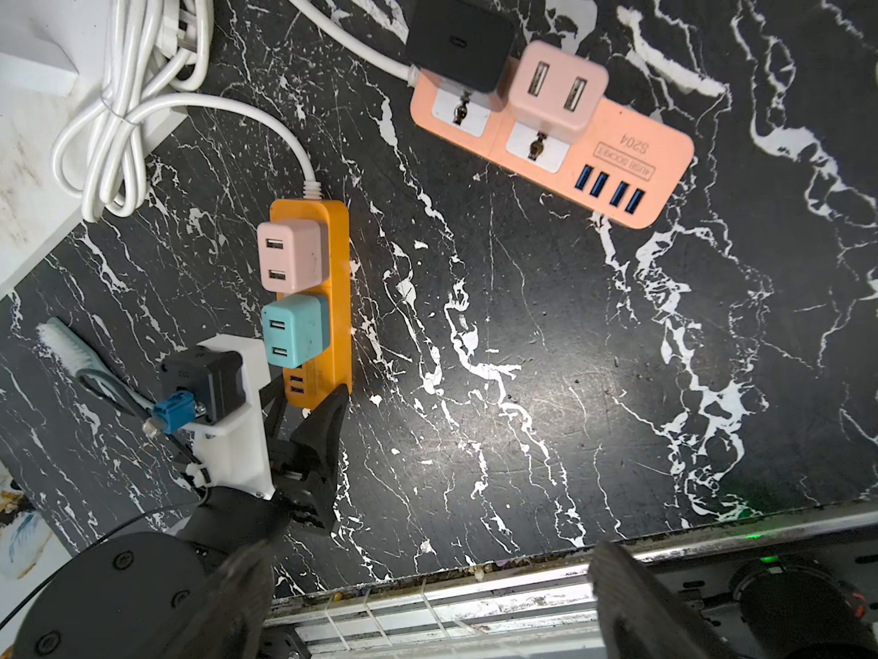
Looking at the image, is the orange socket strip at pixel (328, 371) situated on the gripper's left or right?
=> Left
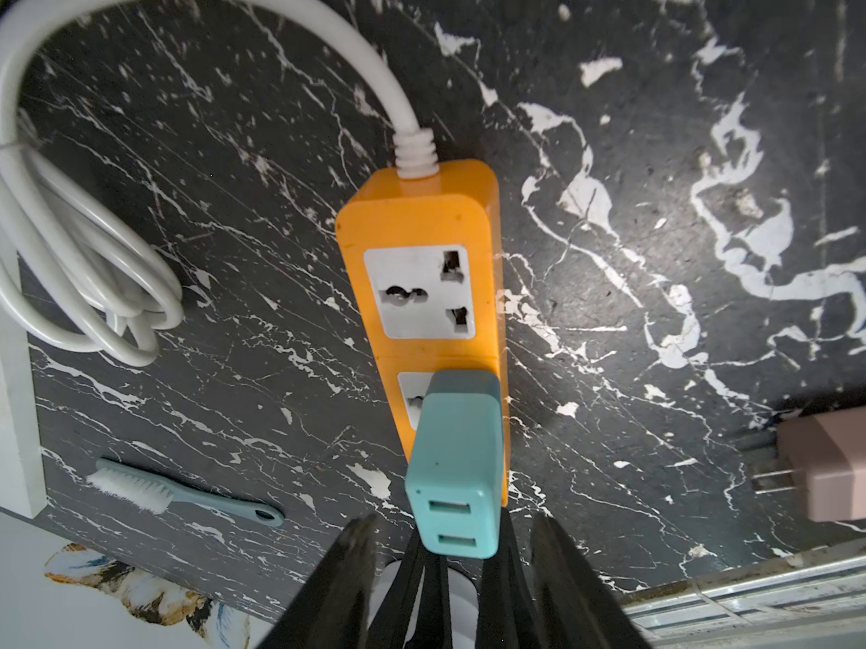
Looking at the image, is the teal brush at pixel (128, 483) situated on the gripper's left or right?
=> Left
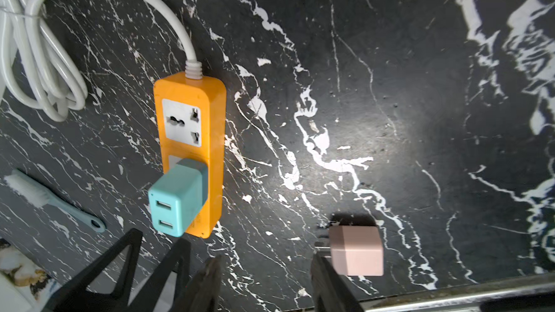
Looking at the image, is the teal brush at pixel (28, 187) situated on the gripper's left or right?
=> Left
